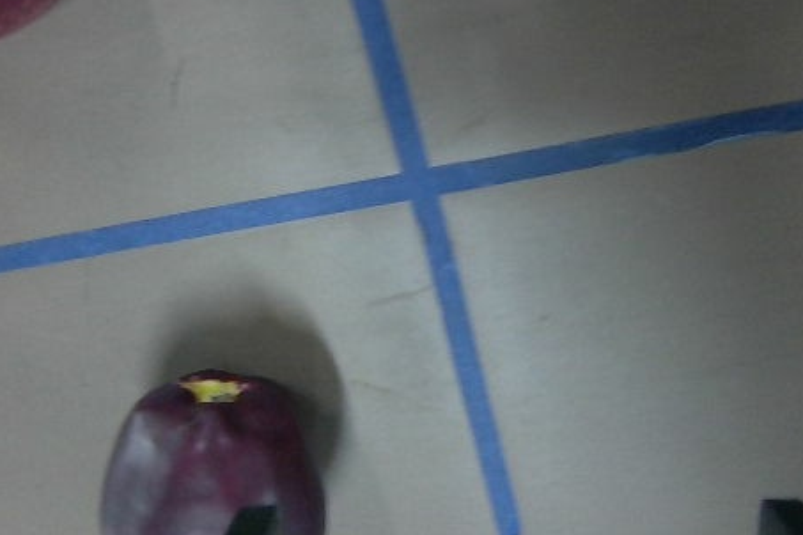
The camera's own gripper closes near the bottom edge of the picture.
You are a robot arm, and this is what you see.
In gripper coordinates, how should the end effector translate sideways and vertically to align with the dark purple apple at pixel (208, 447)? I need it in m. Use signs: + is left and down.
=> [0.092, 0.024]
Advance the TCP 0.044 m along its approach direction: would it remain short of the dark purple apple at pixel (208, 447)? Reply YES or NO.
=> YES.
